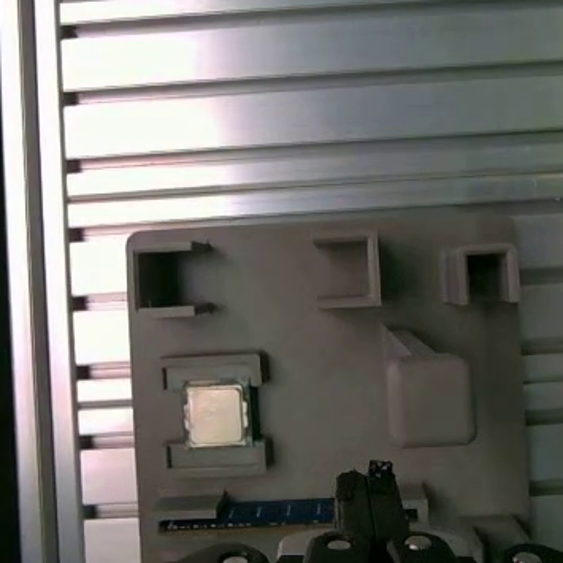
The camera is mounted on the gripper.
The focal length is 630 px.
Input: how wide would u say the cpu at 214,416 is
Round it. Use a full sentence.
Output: The real width of the cpu at 214,416 is roughly 3 centimeters.
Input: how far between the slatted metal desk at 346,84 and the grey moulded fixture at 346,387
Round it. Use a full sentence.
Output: The 3D distance between the slatted metal desk at 346,84 and the grey moulded fixture at 346,387 comes to 17 centimeters.
